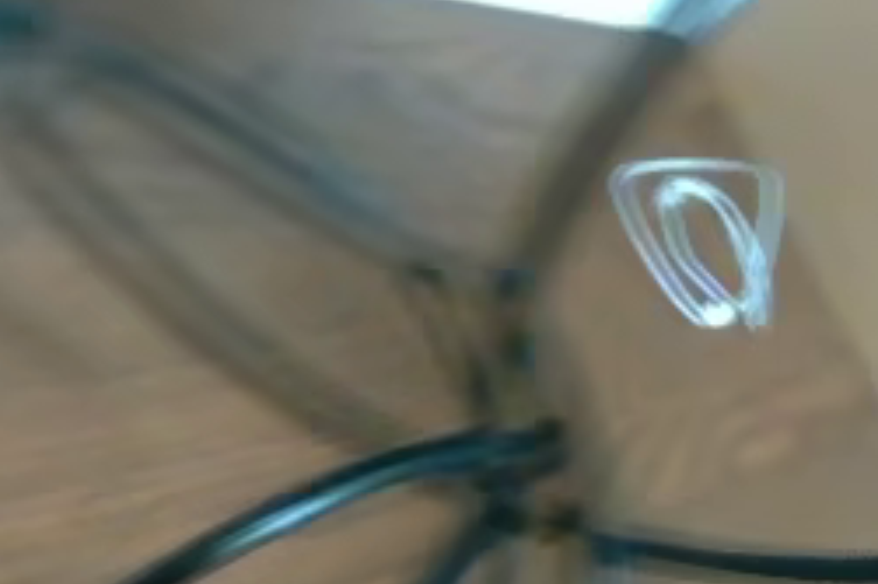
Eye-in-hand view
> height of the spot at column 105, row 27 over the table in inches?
0
